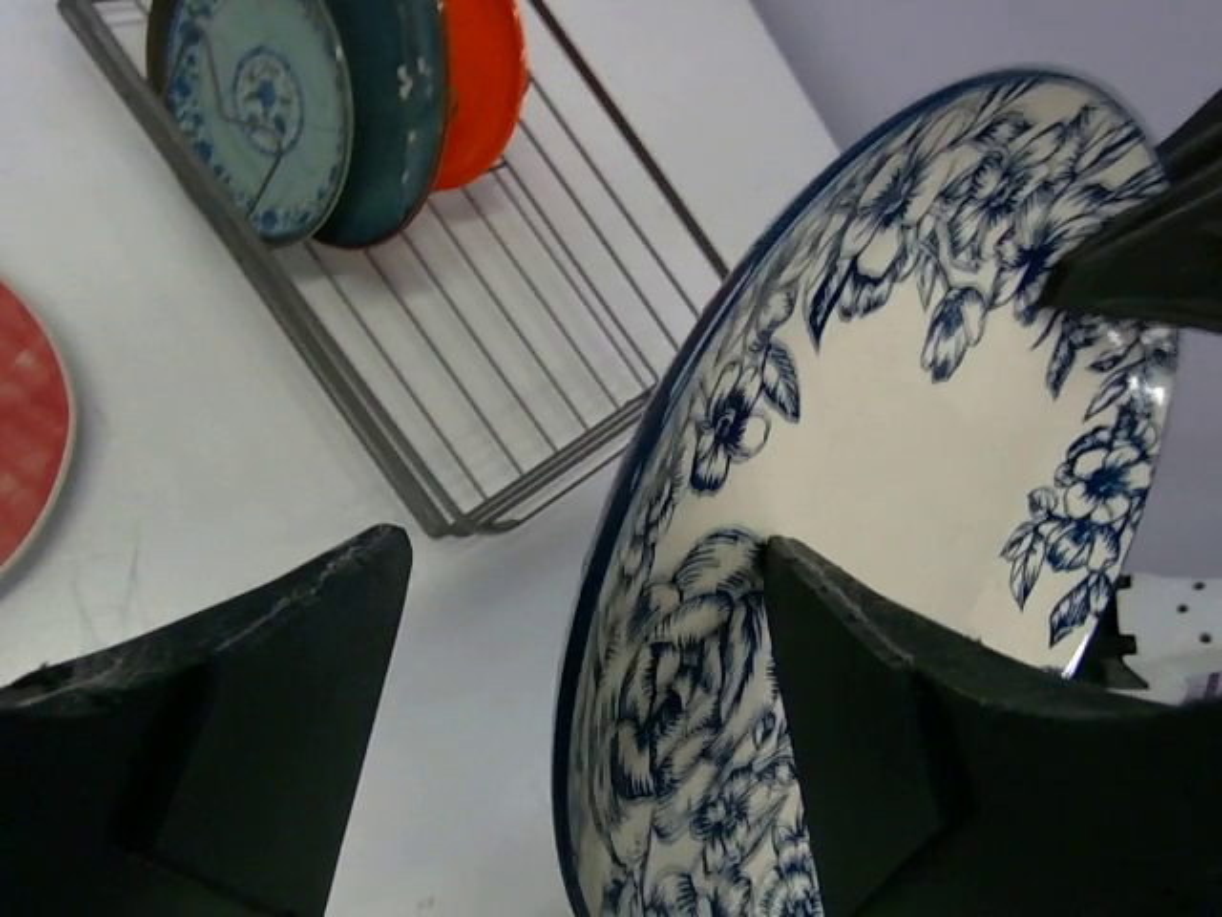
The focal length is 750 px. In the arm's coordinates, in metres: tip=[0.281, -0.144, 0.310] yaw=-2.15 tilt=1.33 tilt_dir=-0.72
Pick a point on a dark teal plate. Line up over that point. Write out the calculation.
Dark teal plate: pixel (392, 39)
Going straight down, the gripper lands at: (580, 549)
Error right in the image ≈ -0.041 m
Error up in the image ≈ 0.272 m
Image right, in the arm's axes = (cos(yaw), sin(yaw)) = (cos(-2.15), sin(-2.15)) = (-0.547, -0.837)
Image up, in the arm's axes = (-sin(yaw), cos(yaw)) = (0.837, -0.547)
Move = error right * image right + error up * image up = -0.041 * (-0.547, -0.837) + 0.272 * (0.837, -0.547) = (0.250, -0.114) m
Goal = tip + move = (0.281, -0.144) + (0.250, -0.114) = (0.531, -0.258) m
Distance to move = sqrt(0.250^2 + (-0.114)^2) = 0.275 m
Lined up before moving (within 0.02 m)? 0.275 >= 0.02, so no
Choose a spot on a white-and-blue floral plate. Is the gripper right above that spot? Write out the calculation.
White-and-blue floral plate: pixel (260, 90)
Going straight down, the gripper lands at: (580, 549)
Error right in the image ≈ -0.092 m
Error up in the image ≈ 0.284 m
Image right, in the arm's axes = (cos(yaw), sin(yaw)) = (cos(-2.15), sin(-2.15)) = (-0.547, -0.837)
Image up, in the arm's axes = (-sin(yaw), cos(yaw)) = (0.837, -0.547)
Move = error right * image right + error up * image up = -0.092 * (-0.547, -0.837) + 0.284 * (0.837, -0.547) = (0.288, -0.078) m
Goal = tip + move = (0.281, -0.144) + (0.288, -0.078) = (0.569, -0.222) m
Distance to move = sqrt(0.288^2 + (-0.078)^2) = 0.298 m
Lined up (within 0.02 m)? 0.298 >= 0.02, so no
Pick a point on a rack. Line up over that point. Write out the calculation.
Rack: pixel (493, 344)
Going straight down, the gripper lands at: (580, 549)
Error right in the image ≈ 0.071 m (as if seen from straight overhead; perspective puts the point's pixel left of the landing spot)
Error up in the image ≈ 0.231 m
Image right, in the arm's axes = (cos(yaw), sin(yaw)) = (cos(-2.15), sin(-2.15)) = (-0.547, -0.837)
Image up, in the arm's axes = (-sin(yaw), cos(yaw)) = (0.837, -0.547)
Move = error right * image right + error up * image up = 0.071 * (-0.547, -0.837) + 0.231 * (0.837, -0.547) = (0.155, -0.186) m
Goal = tip + move = (0.281, -0.144) + (0.155, -0.186) = (0.436, -0.330) m
Distance to move = sqrt(0.155^2 + (-0.186)^2) = 0.242 m
Lined up before moving (within 0.02 m)? 0.242 >= 0.02, so no
